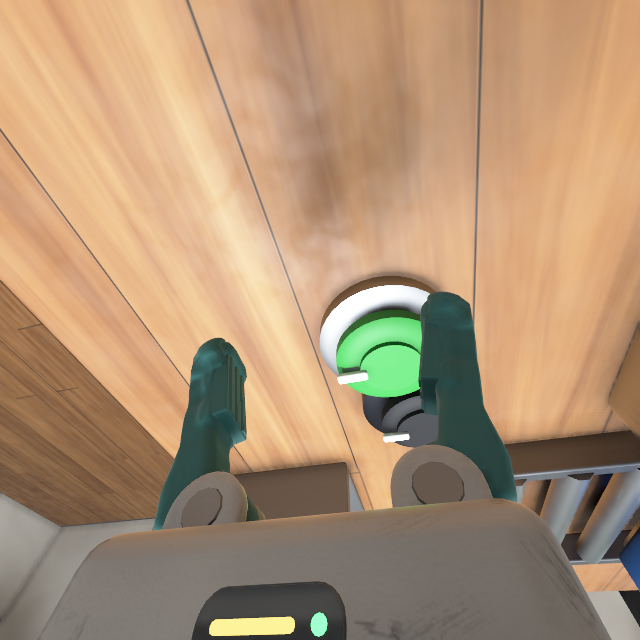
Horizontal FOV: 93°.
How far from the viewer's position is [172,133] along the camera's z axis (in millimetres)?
171

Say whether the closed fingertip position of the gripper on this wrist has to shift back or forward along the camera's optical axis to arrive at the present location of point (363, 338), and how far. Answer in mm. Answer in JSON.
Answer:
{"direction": "forward", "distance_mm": 81}

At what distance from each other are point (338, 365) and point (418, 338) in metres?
0.060

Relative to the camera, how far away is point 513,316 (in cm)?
23.5

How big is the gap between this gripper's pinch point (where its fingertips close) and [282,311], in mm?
121

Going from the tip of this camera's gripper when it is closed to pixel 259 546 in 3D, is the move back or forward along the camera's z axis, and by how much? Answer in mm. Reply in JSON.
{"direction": "back", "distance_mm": 79}

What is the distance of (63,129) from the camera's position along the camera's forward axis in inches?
6.76

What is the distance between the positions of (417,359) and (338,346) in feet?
0.181

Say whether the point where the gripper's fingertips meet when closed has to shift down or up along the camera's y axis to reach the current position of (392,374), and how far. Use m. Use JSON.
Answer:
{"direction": "down", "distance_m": 0.032}

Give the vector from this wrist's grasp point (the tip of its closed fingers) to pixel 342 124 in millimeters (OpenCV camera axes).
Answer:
(10, -114, 43)

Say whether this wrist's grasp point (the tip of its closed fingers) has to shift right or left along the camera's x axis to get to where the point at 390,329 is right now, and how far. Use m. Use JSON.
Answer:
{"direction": "right", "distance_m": 0.044}

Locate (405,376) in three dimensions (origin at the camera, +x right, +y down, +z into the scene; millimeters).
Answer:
(61, 41, 218)

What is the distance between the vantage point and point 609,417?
30.0 centimetres

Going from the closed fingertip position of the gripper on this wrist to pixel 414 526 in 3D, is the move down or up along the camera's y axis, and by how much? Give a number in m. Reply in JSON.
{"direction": "down", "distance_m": 0.021}

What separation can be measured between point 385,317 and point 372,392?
6.8 centimetres

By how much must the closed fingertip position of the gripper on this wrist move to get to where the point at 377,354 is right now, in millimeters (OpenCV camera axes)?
(36, 17, 84)

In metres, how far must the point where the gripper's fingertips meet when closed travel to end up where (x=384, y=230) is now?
0.109

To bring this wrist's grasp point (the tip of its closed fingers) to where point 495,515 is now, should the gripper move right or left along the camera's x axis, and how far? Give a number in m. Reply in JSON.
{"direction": "right", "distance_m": 0.020}

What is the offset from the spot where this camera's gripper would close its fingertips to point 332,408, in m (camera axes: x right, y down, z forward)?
(0.010, 0.082, 0.183)

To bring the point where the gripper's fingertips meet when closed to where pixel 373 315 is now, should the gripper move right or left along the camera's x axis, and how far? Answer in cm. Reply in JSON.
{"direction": "right", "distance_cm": 3.3}
